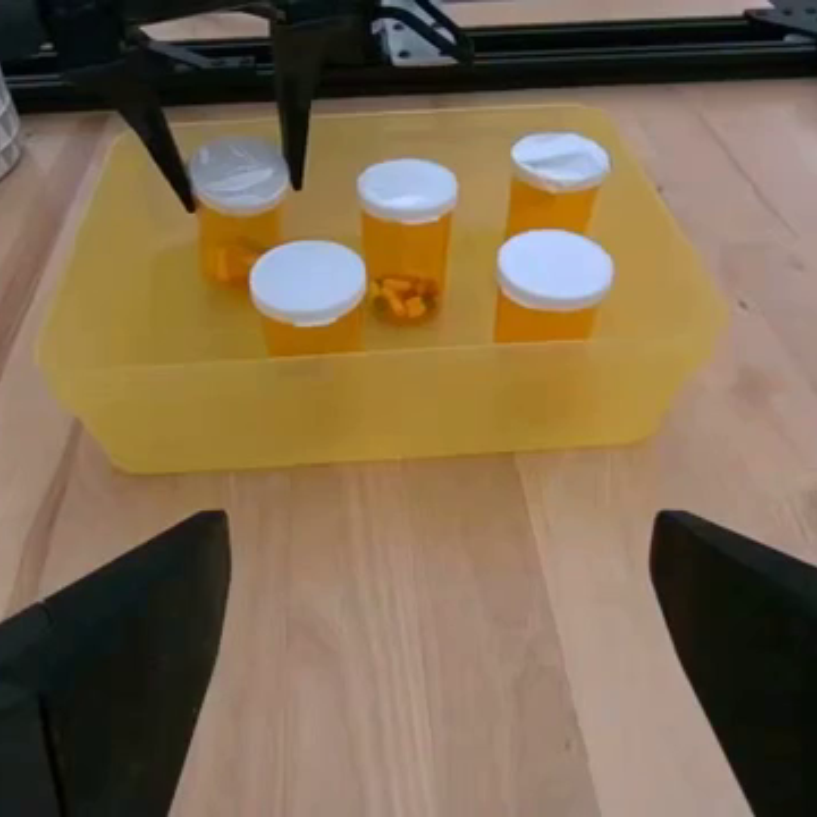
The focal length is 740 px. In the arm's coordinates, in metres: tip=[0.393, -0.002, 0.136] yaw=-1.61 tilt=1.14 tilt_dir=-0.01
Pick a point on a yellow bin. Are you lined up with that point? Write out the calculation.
Yellow bin: pixel (191, 405)
Where the gripper would land if lowered vertically: below the image
Error right in the image ≈ -0.081 m
Error up in the image ≈ 0.126 m
Image right, in the arm's axes = (cos(yaw), sin(yaw)) = (cos(-1.61), sin(-1.61)) = (-0.039, -0.999)
Image up, in the arm's axes = (-sin(yaw), cos(yaw)) = (0.999, -0.039)
Move = error right × image right + error up × image up = -0.081 × (-0.039, -0.999) + 0.126 × (0.999, -0.039) = (0.129, 0.076) m
New position = tip + move = (0.393, -0.002) + (0.129, 0.076) = (0.522, 0.074) m
Length of the move = √(0.129² + 0.076²) = 0.150 m
Lined up (within 0.02 m)? 0.150 ≥ 0.02, so no
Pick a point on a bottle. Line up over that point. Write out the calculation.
Bottle: pixel (554, 264)
Where the gripper would land if lowered vertically: below the image
Error right in the image ≈ 0.057 m
Error up in the image ≈ 0.176 m
Image right, in the arm's axes = (cos(yaw), sin(yaw)) = (cos(-1.61), sin(-1.61)) = (-0.039, -0.999)
Image up, in the arm's axes = (-sin(yaw), cos(yaw)) = (0.999, -0.039)
Move = error right × image right + error up × image up = 0.057 × (-0.039, -0.999) + 0.176 × (0.999, -0.039) = (0.174, -0.064) m
New position = tip + move = (0.393, -0.002) + (0.174, -0.064) = (0.567, -0.066) m
Length of the move = √(0.174² + (-0.064)²) = 0.185 m
Lined up before the move (within 0.02 m)? 0.185 ≥ 0.02, so no
